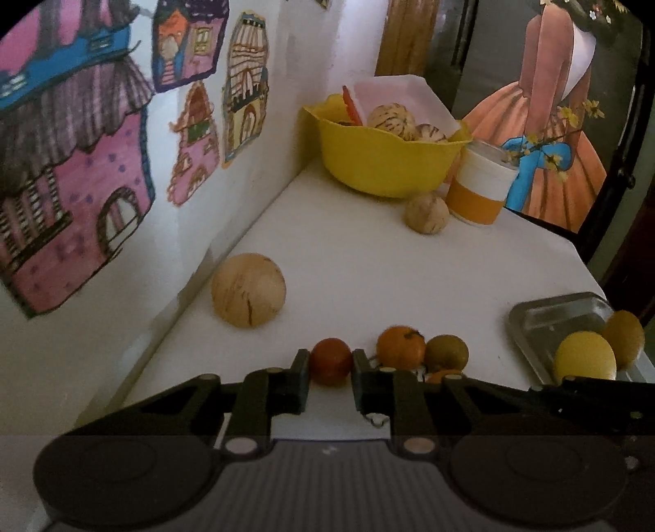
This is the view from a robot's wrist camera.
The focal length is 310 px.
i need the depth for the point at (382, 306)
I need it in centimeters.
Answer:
22.2 centimeters
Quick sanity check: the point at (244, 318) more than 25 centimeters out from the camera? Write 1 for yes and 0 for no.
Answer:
0
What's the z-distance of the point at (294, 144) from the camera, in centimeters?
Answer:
32.6 centimeters
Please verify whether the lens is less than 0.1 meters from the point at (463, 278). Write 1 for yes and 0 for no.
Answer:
0
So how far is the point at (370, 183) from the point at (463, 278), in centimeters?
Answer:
15.0 centimeters
